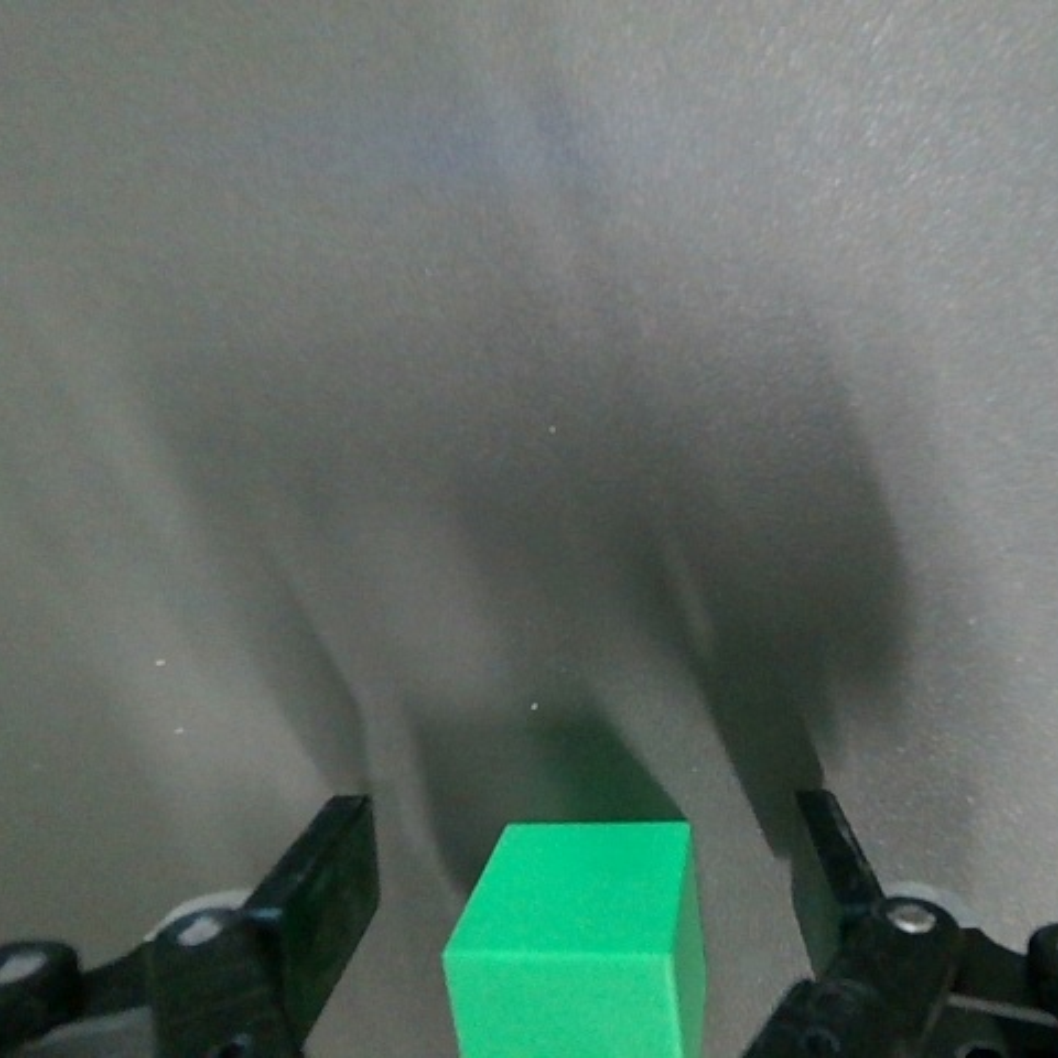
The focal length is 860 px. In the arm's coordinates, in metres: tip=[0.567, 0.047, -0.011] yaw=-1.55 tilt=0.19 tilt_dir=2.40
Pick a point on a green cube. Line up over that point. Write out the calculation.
Green cube: at (576, 959)
Spot straight below the gripper: (585, 861)
Offset right in the picture ≈ 0.006 m
Offset up in the picture ≈ 0.011 m (measured parallel to the ground, though from here the point appears below the landing spot)
Picture right, in the arm's axes = (cos(yaw), sin(yaw)) = (cos(-1.55), sin(-1.55)) = (0.021, -1.000)
Picture up, in the arm's axes = (-sin(yaw), cos(yaw)) = (1.000, 0.021)
Move = offset right × picture right + offset up × picture up = 0.006 × (0.021, -1.000) + 0.011 × (1.000, 0.021) = (0.011, -0.006) m
Goal = tip + move = (0.567, 0.047) + (0.011, -0.006) = (0.578, 0.041) m
Distance to move = √(0.011² + (-0.006)²) = 0.013 m
Lined up before moving (within 0.02 m)? 0.013 < 0.02, so yes
